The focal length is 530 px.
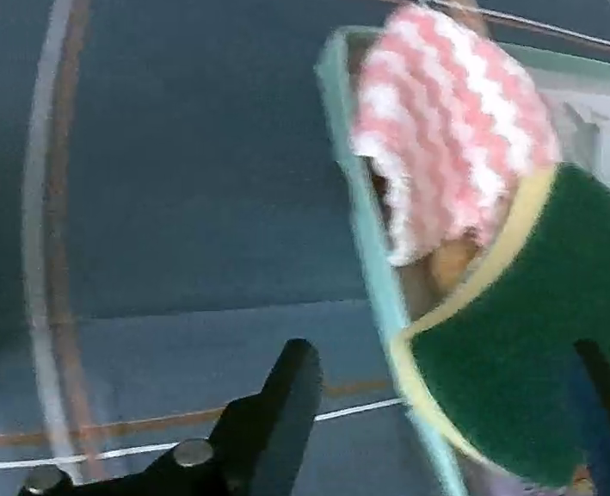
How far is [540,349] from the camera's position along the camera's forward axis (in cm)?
14.8

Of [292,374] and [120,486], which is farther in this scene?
[292,374]

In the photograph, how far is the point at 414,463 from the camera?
0.193m

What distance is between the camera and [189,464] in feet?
0.261

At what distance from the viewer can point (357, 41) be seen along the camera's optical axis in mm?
221

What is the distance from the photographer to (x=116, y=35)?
21.3cm

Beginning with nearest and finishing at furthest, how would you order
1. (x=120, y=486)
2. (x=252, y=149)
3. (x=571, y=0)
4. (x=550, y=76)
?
(x=120, y=486), (x=252, y=149), (x=550, y=76), (x=571, y=0)

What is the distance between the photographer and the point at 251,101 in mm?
226

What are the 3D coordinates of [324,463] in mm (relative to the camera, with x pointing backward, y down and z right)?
(-182, 78, 4)

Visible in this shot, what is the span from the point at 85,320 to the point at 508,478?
15.9cm

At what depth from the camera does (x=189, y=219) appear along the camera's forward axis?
0.651 ft

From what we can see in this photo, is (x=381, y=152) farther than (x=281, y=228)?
No

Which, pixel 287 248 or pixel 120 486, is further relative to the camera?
pixel 287 248

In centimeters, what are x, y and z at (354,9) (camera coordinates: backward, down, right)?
(-26.9, -13.0, 2.2)

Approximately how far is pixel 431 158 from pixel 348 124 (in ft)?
0.122

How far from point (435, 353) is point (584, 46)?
32.4cm

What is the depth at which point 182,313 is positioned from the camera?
18.5cm

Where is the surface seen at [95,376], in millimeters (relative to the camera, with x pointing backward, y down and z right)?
(-167, 43, -73)

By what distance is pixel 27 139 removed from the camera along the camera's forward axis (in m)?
0.185

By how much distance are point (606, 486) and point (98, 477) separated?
150mm

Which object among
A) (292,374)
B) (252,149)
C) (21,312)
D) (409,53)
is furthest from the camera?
(252,149)

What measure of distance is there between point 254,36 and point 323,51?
0.122ft

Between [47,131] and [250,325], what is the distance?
0.360ft
